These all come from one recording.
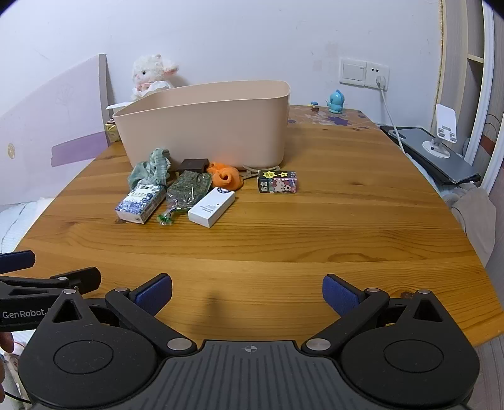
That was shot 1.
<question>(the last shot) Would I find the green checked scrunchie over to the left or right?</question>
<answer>left</answer>
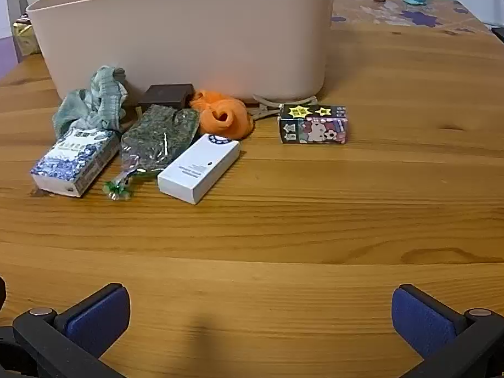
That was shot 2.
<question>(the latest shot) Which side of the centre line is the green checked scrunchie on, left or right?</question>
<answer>left</answer>
